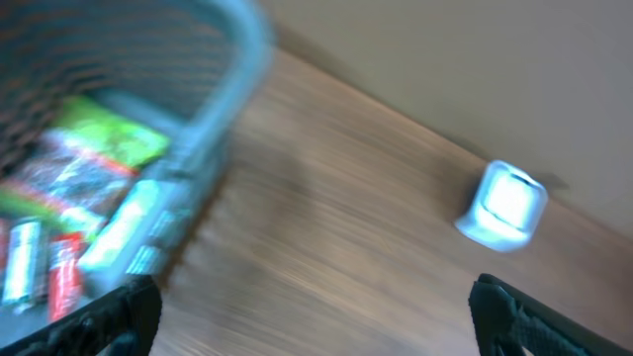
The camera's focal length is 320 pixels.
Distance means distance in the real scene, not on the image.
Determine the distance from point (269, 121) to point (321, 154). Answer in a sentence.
A string stretched from point (269, 121) to point (321, 154) would measure 0.111 meters.
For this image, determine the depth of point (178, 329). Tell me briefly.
The range from the camera to point (178, 329) is 0.431 meters.
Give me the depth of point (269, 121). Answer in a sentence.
Relative to the camera, point (269, 121) sits at a depth of 0.571 meters.
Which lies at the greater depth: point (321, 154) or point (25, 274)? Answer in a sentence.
In terms of distance to the camera, between point (321, 154) and point (25, 274) the larger belongs to point (321, 154).
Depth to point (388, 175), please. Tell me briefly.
The photo places point (388, 175) at a depth of 0.586 meters.
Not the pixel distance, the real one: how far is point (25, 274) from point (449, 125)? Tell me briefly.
distance from point (25, 274) to point (449, 125) is roughly 0.674 meters
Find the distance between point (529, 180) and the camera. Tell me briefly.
The z-distance from the camera to point (529, 180) is 0.538 meters.
